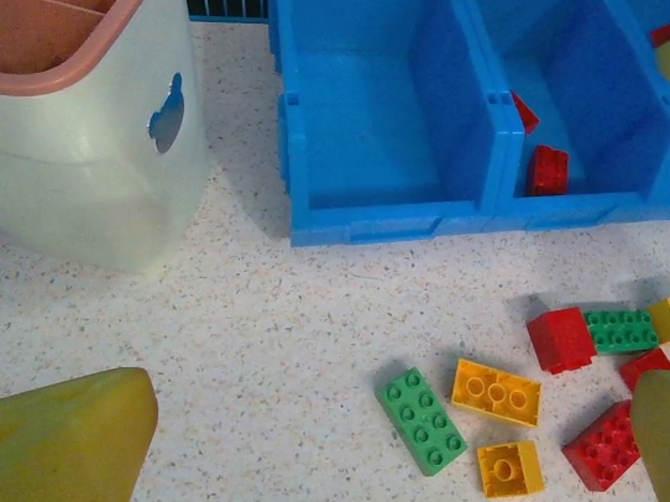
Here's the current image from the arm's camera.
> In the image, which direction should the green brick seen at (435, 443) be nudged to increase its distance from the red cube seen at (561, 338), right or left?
left
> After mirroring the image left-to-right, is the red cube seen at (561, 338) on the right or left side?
left
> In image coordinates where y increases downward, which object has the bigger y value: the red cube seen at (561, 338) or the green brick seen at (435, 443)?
the green brick
